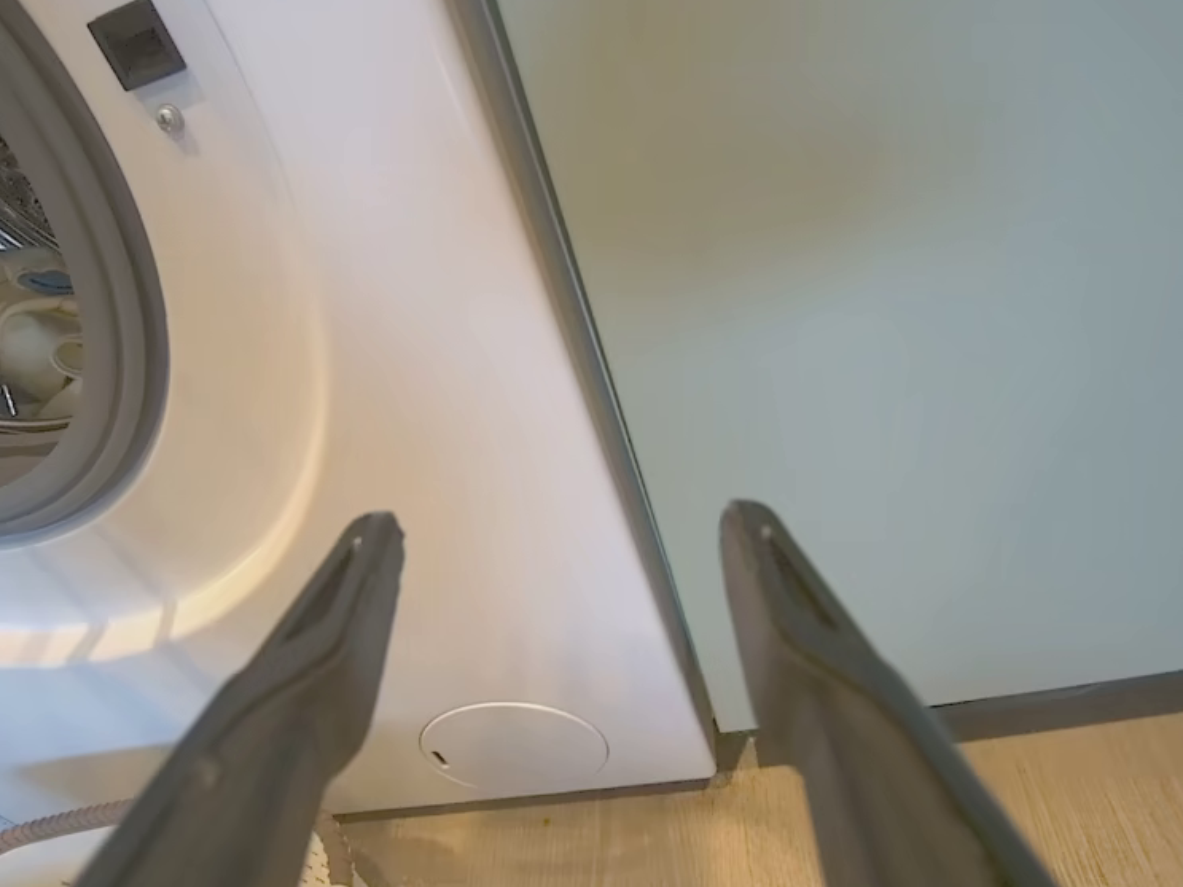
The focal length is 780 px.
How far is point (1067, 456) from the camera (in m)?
0.309
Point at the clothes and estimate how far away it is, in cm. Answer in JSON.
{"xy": [24, 327], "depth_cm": 49.9}
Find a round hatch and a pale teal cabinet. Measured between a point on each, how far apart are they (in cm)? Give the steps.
Round hatch: at (513, 746), depth ≈ 46.6 cm
Pale teal cabinet: at (1061, 258), depth ≈ 25.7 cm
Offset across the image ≈ 31.5 cm
Depth offset = 46.6 - 25.7 = 20.9 cm
Distance = √(offset across the image² + depth offset²) = √(31.5² + 20.9²) = 37.8 cm
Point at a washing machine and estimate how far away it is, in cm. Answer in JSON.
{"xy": [376, 335], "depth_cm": 28.7}
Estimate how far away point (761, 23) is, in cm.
21.6
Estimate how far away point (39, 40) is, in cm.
24.7
